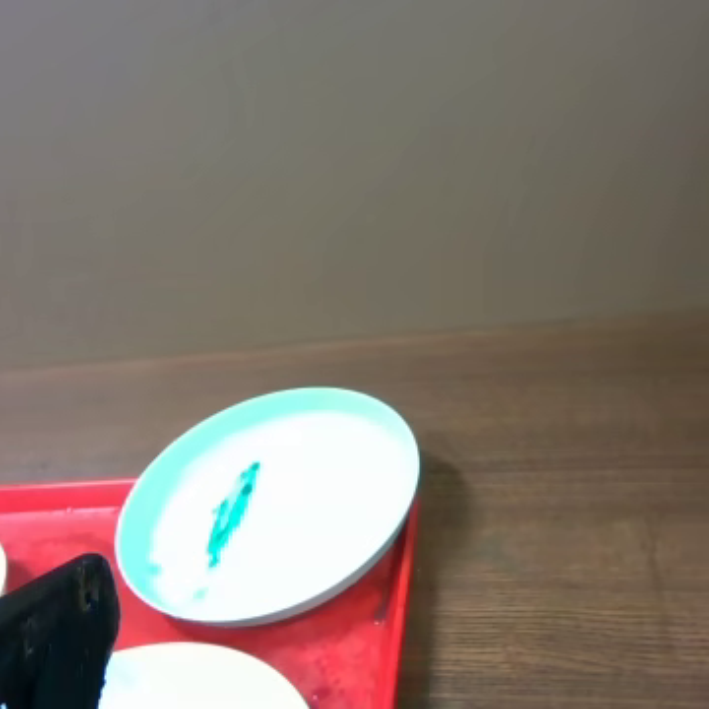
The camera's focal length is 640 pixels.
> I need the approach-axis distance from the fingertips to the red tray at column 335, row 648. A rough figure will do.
15cm
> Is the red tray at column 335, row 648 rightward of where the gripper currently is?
no
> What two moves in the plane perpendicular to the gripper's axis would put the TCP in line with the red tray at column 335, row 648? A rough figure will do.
left by 4cm and down by 19cm
